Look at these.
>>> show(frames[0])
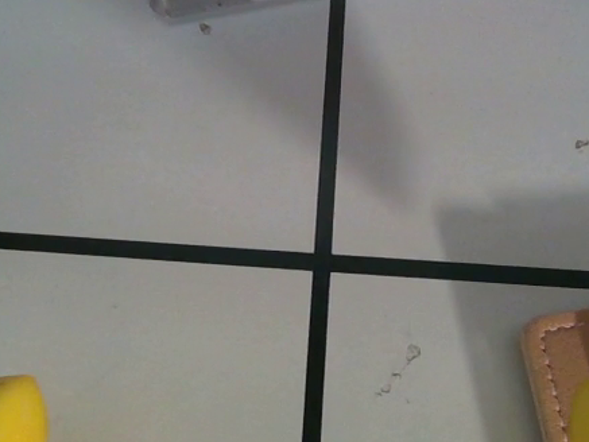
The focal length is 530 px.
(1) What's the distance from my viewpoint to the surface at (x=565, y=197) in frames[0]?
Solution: 11.9 centimetres.
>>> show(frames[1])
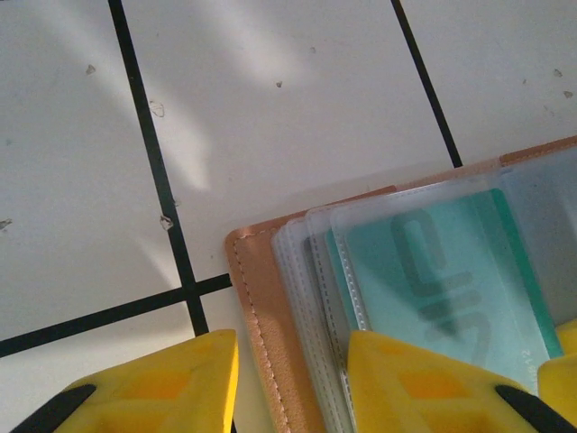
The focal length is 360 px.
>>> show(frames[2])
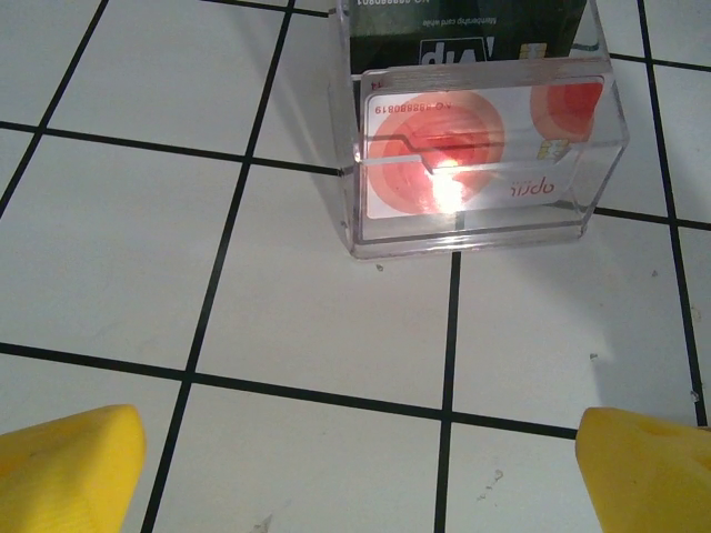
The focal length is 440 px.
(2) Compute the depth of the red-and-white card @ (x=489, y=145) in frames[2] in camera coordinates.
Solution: 16.6 centimetres.
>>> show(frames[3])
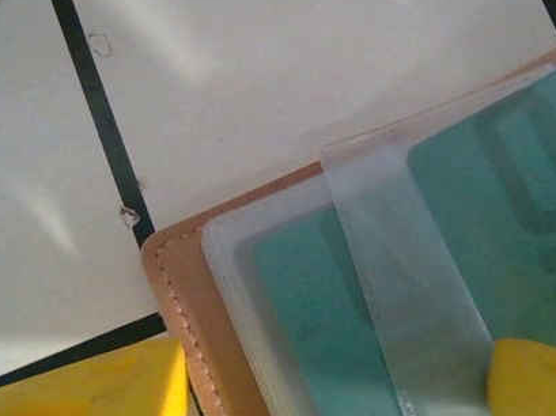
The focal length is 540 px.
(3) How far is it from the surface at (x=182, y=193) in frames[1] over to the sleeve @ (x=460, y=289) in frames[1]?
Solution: 8.7 centimetres.
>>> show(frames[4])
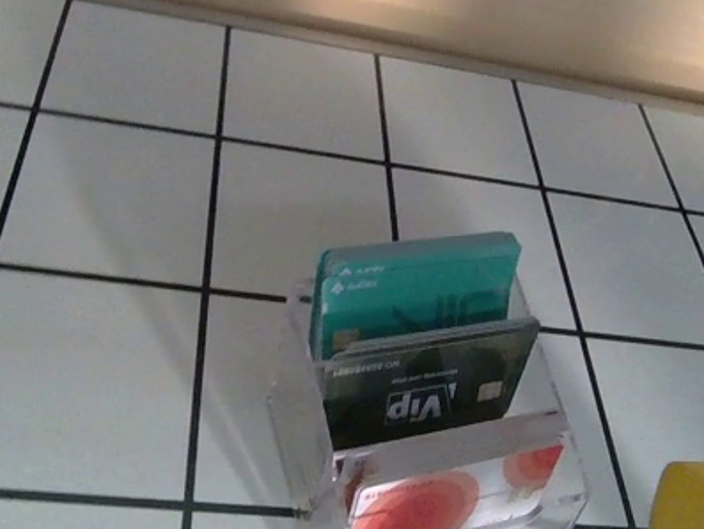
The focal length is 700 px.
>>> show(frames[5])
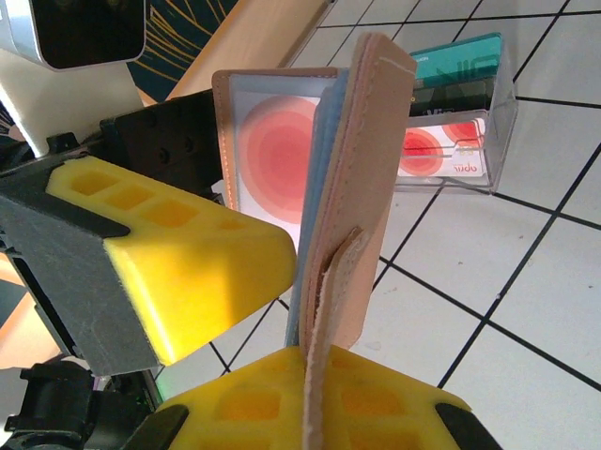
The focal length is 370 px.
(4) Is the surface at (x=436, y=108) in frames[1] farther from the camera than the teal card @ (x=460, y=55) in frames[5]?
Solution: No.
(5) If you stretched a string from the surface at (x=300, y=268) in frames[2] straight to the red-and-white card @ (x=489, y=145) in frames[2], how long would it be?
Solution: 8.9 centimetres.
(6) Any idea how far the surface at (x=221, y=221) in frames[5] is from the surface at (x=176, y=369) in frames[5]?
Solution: 45.9 centimetres.
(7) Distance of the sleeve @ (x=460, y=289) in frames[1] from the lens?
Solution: 10.5 centimetres.
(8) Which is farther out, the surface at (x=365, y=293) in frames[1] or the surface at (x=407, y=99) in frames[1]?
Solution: The surface at (x=407, y=99) in frames[1].
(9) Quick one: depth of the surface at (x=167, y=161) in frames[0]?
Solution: 12.4 centimetres.
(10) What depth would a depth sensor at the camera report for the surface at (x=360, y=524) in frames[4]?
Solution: 25.0 centimetres.
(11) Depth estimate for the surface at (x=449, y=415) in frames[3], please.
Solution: 9.2 centimetres.
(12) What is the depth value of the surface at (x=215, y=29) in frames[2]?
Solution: 23.3 centimetres.
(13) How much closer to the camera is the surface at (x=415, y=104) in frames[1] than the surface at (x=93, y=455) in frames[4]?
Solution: 14.7 centimetres.
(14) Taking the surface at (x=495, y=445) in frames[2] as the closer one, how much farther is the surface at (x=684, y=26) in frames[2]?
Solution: 8.6 centimetres.
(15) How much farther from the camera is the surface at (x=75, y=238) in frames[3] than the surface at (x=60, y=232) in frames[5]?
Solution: 3.0 centimetres.
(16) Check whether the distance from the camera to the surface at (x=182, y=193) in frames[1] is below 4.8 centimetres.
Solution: No.
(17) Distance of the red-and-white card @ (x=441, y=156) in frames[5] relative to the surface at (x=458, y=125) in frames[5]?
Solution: 3.4 centimetres.
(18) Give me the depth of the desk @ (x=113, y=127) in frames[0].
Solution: 12.6 centimetres.
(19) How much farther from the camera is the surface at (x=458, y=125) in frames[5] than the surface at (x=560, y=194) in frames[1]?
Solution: 17.9 centimetres.
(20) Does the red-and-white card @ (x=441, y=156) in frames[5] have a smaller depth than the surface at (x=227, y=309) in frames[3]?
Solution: No.
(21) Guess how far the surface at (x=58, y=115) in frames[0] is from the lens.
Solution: 12.7 centimetres.
